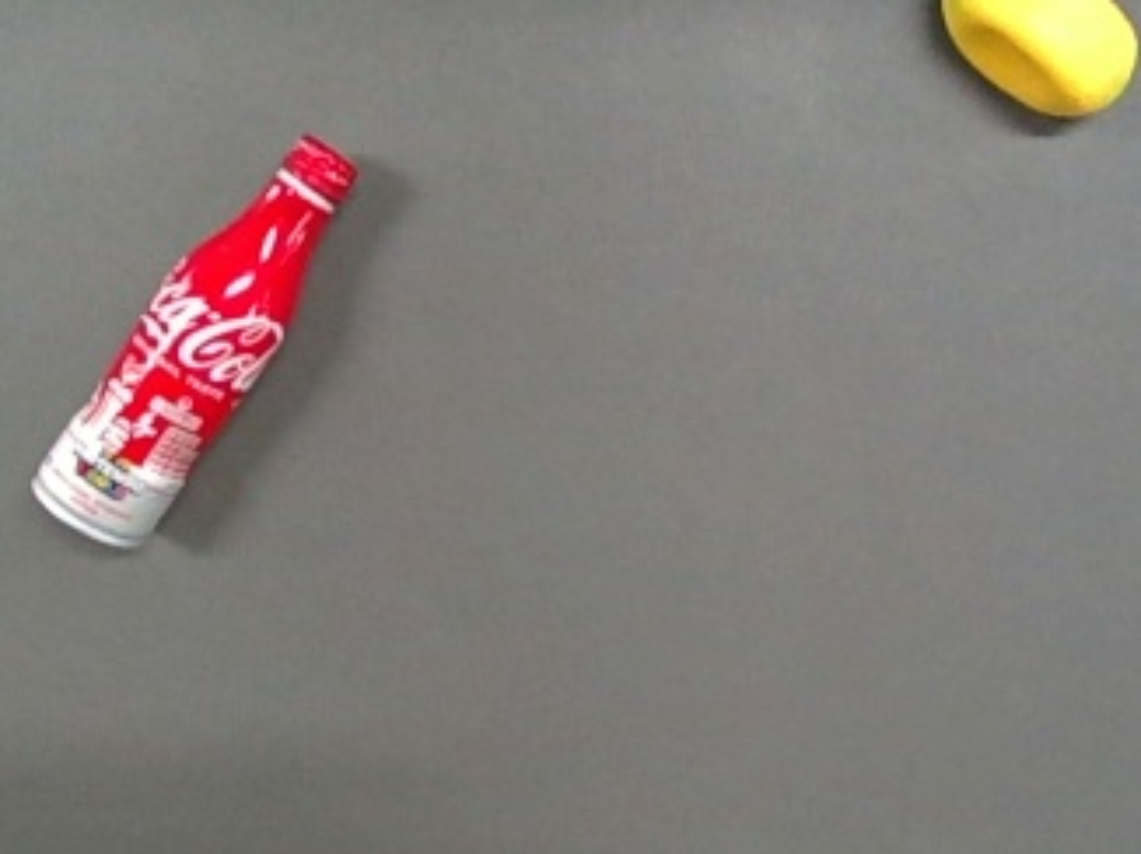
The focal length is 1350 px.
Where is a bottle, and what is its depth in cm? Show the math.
Position in the image: (113, 474)
Edges: (78, 528), (330, 149)
Size in pixels = sqrt((330 - 78)**2 + (528 - 149)**2) = 455 px
Real size ~ 19.0 cm
Distance from the camera = focal length * real size / size in pixels = 1350 * 19.0 / 455 = 56.4 cm
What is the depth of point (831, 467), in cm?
59.2
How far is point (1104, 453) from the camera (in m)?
0.590
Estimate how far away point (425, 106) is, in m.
0.573
